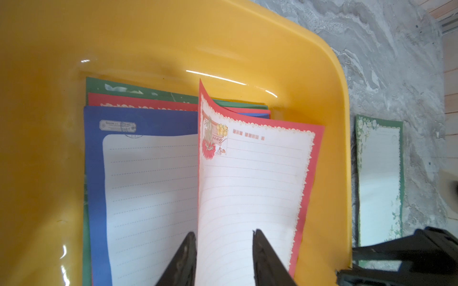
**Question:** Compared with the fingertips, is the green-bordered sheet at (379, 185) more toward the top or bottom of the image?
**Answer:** Top

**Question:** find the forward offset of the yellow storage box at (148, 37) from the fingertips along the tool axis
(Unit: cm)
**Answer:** 7.8 cm

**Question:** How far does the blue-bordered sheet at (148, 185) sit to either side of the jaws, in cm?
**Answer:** 6.4 cm left

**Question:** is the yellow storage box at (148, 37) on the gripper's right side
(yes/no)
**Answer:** No

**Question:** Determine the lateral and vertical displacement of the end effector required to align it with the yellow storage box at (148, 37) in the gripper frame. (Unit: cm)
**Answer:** 5.7 cm left, then 10.2 cm up

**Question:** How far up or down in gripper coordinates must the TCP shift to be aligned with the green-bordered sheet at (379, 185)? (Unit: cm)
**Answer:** 10.8 cm down

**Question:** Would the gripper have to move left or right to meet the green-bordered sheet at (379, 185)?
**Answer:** Right

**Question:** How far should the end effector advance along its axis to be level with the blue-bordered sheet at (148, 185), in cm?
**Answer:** 4.3 cm

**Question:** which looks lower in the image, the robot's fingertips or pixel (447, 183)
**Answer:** The robot's fingertips

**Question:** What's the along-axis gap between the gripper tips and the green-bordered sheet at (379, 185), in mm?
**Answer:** 174 mm

